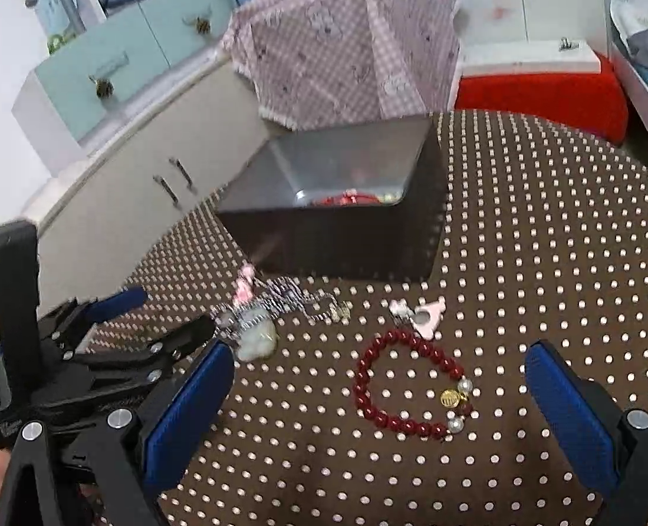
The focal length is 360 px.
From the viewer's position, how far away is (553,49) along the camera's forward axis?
3.398 feet

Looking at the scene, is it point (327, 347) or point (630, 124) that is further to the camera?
point (630, 124)

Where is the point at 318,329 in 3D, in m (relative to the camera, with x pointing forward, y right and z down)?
(0.233, -0.004, 0.043)

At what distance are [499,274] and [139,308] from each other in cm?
32.0

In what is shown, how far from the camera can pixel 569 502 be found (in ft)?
0.350

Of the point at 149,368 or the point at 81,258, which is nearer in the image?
the point at 149,368

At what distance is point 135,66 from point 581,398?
3.619 ft

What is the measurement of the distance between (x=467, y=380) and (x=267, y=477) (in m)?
0.121

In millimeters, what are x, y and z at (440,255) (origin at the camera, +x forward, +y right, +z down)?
(233, 77, -5)

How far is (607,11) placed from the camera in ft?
2.857

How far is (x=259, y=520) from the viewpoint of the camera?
16.0 cm

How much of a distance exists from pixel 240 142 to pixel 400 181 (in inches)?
35.31

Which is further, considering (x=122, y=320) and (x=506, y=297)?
(x=122, y=320)

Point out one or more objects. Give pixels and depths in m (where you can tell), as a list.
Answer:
- small pink clip (421, 314): 0.203 m
- red bead bracelet (409, 387)

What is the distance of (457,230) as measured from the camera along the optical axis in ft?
0.788

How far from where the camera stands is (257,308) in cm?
25.9

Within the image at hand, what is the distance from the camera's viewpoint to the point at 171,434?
0.073 metres

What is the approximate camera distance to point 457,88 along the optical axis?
1.191 m
